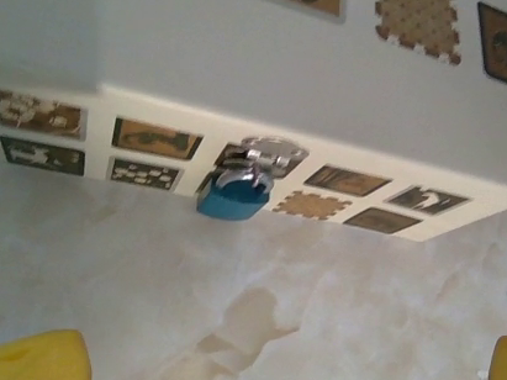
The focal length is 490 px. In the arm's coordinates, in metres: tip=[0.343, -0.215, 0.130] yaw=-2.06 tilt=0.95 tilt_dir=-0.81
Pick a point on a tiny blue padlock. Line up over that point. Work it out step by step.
Tiny blue padlock: at (232, 196)
Spot straight below the gripper: (169, 379)
Offset right in the picture ≈ 0.010 m
Offset up in the picture ≈ 0.066 m
Picture right, in the arm's axes = (cos(yaw), sin(yaw)) = (cos(-2.06), sin(-2.06)) = (-0.470, -0.883)
Picture up, in the arm's axes = (-sin(yaw), cos(yaw)) = (0.883, -0.470)
Move = offset right × picture right + offset up × picture up = 0.010 × (-0.470, -0.883) + 0.066 × (0.883, -0.470) = (0.054, -0.040) m
Goal = tip + move = (0.343, -0.215) + (0.054, -0.040) = (0.397, -0.255) m
Distance to move = √(0.054² + (-0.040)²) = 0.067 m
Already lined up (within 0.02 m)? 0.067 ≥ 0.02, so no
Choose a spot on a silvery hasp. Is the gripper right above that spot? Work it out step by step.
Silvery hasp: at (259, 153)
Spot straight below the gripper: (169, 379)
Offset right in the picture ≈ 0.010 m
Offset up in the picture ≈ 0.069 m
Picture right, in the arm's axes = (cos(yaw), sin(yaw)) = (cos(-2.06), sin(-2.06)) = (-0.470, -0.883)
Picture up, in the arm's axes = (-sin(yaw), cos(yaw)) = (0.883, -0.470)
Move = offset right × picture right + offset up × picture up = 0.010 × (-0.470, -0.883) + 0.069 × (0.883, -0.470) = (0.056, -0.041) m
Goal = tip + move = (0.343, -0.215) + (0.056, -0.041) = (0.399, -0.256) m
Distance to move = √(0.056² + (-0.041)²) = 0.069 m
Lined up (within 0.02 m)? 0.069 ≥ 0.02, so no
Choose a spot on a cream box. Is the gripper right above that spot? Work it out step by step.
Cream box: at (269, 54)
Spot straight below the gripper: (169, 379)
Offset right in the picture ≈ 0.004 m
Offset up in the picture ≈ 0.094 m
Picture right, in the arm's axes = (cos(yaw), sin(yaw)) = (cos(-2.06), sin(-2.06)) = (-0.470, -0.883)
Picture up, in the arm's axes = (-sin(yaw), cos(yaw)) = (0.883, -0.470)
Move = offset right × picture right + offset up × picture up = 0.004 × (-0.470, -0.883) + 0.094 × (0.883, -0.470) = (0.081, -0.048) m
Goal = tip + move = (0.343, -0.215) + (0.081, -0.048) = (0.424, -0.263) m
Distance to move = √(0.081² + (-0.048)²) = 0.094 m
Lined up (within 0.02 m)? 0.094 ≥ 0.02, so no
